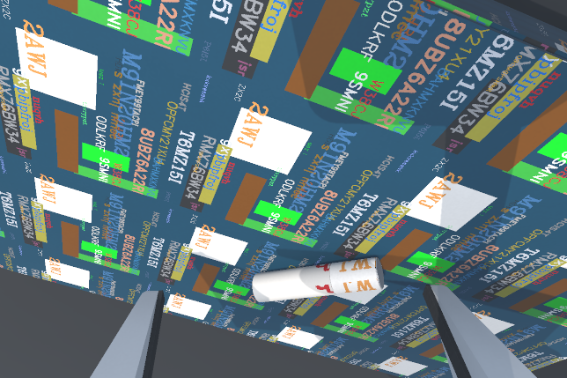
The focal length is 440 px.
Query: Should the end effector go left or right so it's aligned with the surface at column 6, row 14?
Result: Left.
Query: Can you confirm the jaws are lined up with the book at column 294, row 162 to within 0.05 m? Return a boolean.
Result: True
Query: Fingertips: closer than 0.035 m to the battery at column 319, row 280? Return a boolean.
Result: True
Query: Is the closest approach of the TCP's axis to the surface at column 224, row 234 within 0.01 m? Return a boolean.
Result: False
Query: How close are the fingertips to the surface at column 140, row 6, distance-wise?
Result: About 0.086 m.
